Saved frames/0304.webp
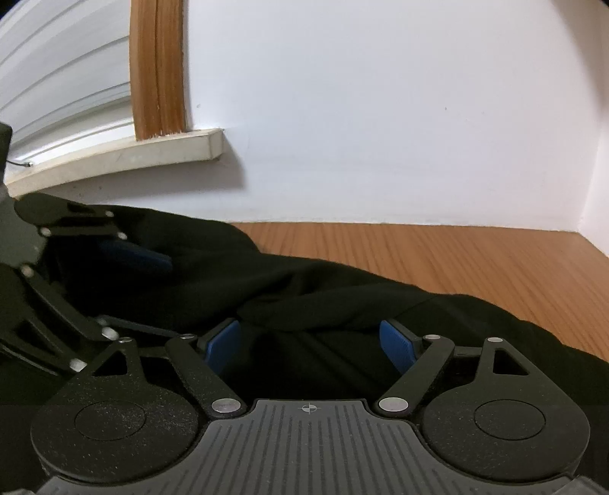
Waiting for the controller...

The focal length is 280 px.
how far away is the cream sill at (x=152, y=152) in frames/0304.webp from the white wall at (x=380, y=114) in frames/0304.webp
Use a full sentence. The cream sill at (x=152, y=152) in frames/0304.webp lies at a distance from the white wall at (x=380, y=114) in frames/0304.webp of about 27.8 cm.
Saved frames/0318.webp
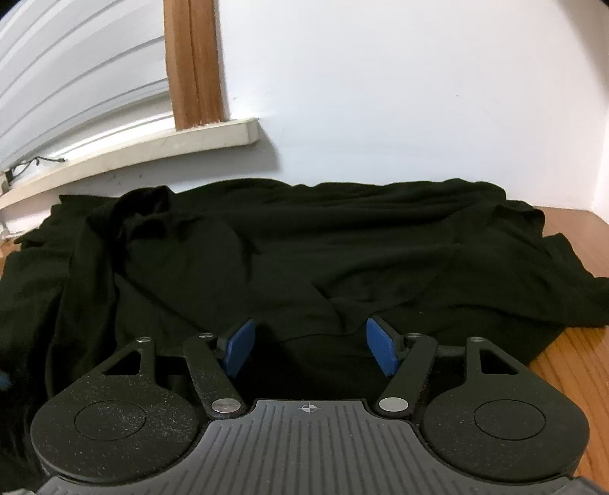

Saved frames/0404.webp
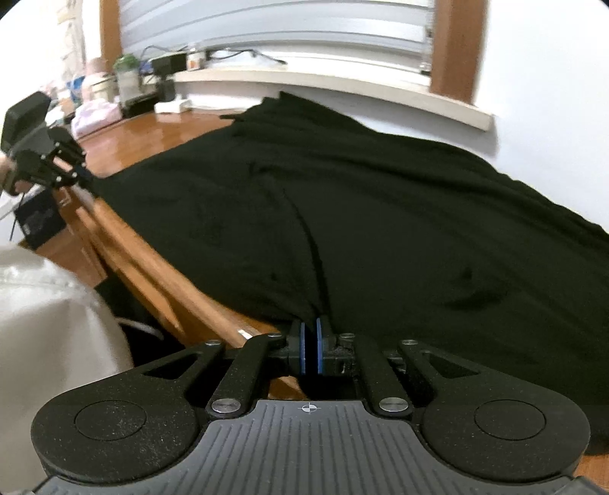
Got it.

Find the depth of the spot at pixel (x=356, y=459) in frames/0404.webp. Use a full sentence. Judging by eye, the spot at pixel (x=356, y=459) in frames/0404.webp is 4.2 cm from the camera.
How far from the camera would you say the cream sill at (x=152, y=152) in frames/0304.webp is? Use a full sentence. The estimated depth of the cream sill at (x=152, y=152) in frames/0304.webp from the camera is 26.9 cm.
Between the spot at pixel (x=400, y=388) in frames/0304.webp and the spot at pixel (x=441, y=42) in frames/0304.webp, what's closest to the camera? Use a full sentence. Of the spot at pixel (x=400, y=388) in frames/0304.webp and the spot at pixel (x=441, y=42) in frames/0304.webp, nearest the camera position is the spot at pixel (x=400, y=388) in frames/0304.webp.
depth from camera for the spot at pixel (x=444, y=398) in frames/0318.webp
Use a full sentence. From the lens, the spot at pixel (x=444, y=398) in frames/0318.webp is about 5.8 cm away.
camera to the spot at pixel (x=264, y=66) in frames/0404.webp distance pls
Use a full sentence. The spot at pixel (x=264, y=66) in frames/0404.webp appears at a camera distance of 53.8 cm.
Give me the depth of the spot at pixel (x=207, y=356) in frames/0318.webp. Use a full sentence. The spot at pixel (x=207, y=356) in frames/0318.webp has a depth from the camera of 8.1 cm.
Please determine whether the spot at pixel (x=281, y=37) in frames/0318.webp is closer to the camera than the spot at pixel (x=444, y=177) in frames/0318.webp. Yes
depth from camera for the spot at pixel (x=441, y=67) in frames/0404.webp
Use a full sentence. The range from the camera to the spot at pixel (x=441, y=67) in frames/0404.webp is 33.0 cm.
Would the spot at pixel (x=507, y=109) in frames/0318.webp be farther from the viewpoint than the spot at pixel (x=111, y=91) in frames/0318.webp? No
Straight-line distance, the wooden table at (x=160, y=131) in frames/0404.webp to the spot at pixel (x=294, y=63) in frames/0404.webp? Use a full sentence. The wooden table at (x=160, y=131) in frames/0404.webp and the spot at pixel (x=294, y=63) in frames/0404.webp are 35.4 cm apart.
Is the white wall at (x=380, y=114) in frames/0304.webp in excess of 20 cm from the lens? Yes
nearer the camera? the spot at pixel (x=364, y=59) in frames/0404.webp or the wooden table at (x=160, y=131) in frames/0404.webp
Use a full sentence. In the depth comparison of the spot at pixel (x=364, y=59) in frames/0404.webp and the wooden table at (x=160, y=131) in frames/0404.webp, the closer one is the spot at pixel (x=364, y=59) in frames/0404.webp.
